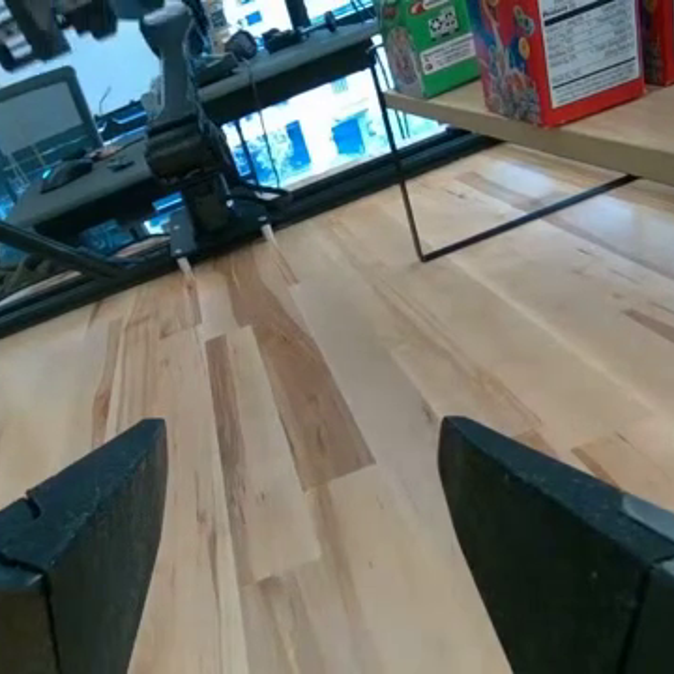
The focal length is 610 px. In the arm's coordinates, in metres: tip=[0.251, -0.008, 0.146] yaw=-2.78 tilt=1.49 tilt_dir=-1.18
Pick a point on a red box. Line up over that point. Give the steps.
Red box: at (663, 66)
Spot straight below the gripper: below the picture
Offset right in the picture ~ 0.170 m
Offset up in the picture ~ 0.187 m
Picture right, in the arm's axes = (cos(yaw), sin(yaw)) = (cos(-2.78), sin(-2.78)) = (-0.935, -0.354)
Picture up, in the arm's axes = (-sin(yaw), cos(yaw)) = (0.354, -0.935)
Move = offset right * picture right + offset up * picture up = 0.170 * (-0.935, -0.354) + 0.187 * (0.354, -0.935) = (-0.093, -0.235) m
Target = tip + move = (0.251, -0.008) + (-0.093, -0.235) = (0.158, -0.243) m
Length of the move = sqrt((-0.093)**2 + (-0.235)**2) = 0.253 m
Lined up to begin with (within 0.02 m)? 0.253 >= 0.02, so no
